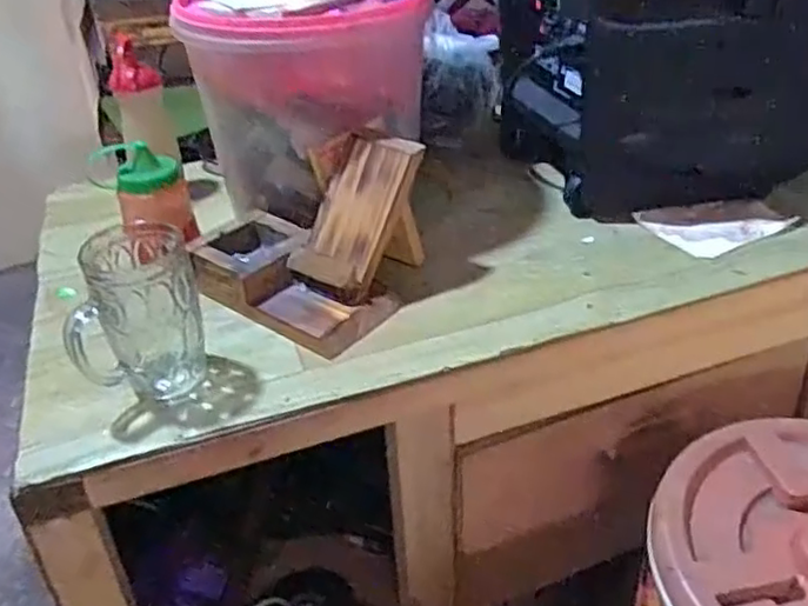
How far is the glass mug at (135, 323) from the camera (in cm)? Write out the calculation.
Opposite edges: (141, 222), (141, 398)
Actual span ~ 14.1 cm
Span in pixels = 398 - 222 = 176 px
Focal length ~ 750 px
Depth = focal length * actual span / span in pixels = 750 * 14.1 / 176 = 60.1 cm
